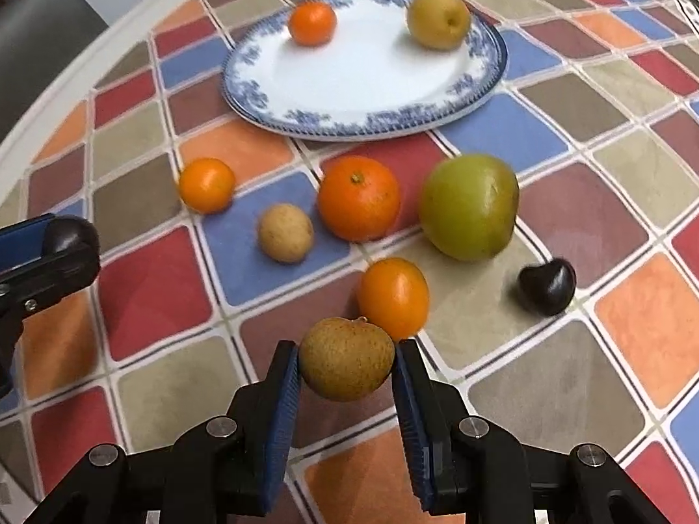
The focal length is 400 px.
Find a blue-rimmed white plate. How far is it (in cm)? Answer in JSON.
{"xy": [367, 85], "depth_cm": 26.5}
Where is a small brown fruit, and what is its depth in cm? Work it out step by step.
Position in the image: (345, 358)
Endpoints: (342, 401), (349, 320)
Span in the image = sqrt((349 - 342)^2 + (401 - 320)^2) = 81 px
Real span ≈ 2.4 cm
Depth = focal length * real span / span in the image = 400 * 2.4 / 81 = 11.9 cm
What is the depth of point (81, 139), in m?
0.296
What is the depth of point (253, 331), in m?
0.185
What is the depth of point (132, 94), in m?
0.317
